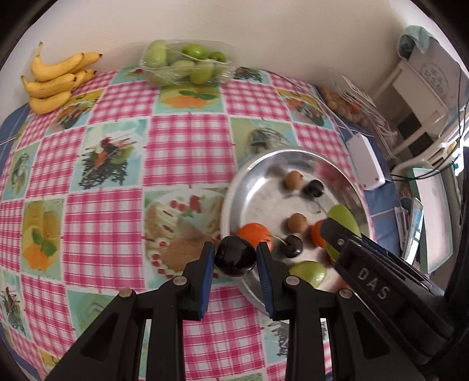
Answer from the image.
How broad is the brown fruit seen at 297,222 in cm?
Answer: ~2.5 cm
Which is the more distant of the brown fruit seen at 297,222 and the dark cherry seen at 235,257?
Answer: the brown fruit
